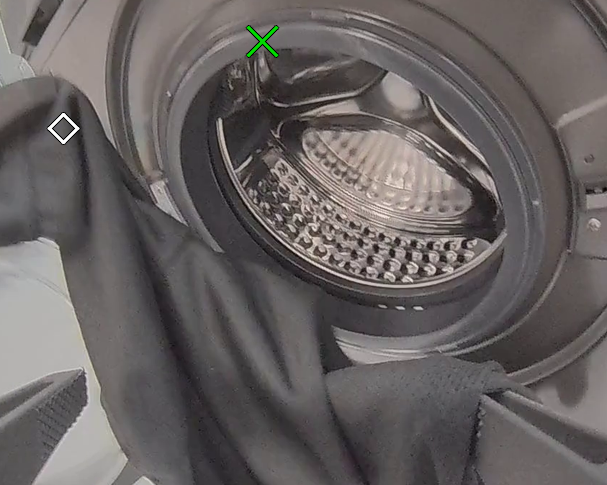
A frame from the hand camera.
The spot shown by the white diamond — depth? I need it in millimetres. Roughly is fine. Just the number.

99

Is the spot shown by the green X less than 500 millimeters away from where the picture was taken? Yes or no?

Yes

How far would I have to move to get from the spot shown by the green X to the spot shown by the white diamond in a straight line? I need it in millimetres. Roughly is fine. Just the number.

152

